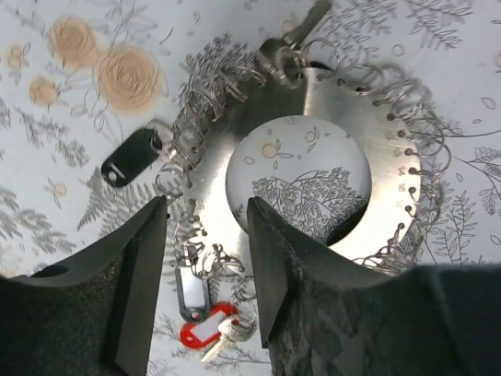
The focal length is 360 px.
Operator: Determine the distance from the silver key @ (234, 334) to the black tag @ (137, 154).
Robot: Approximately 5.7 inches.
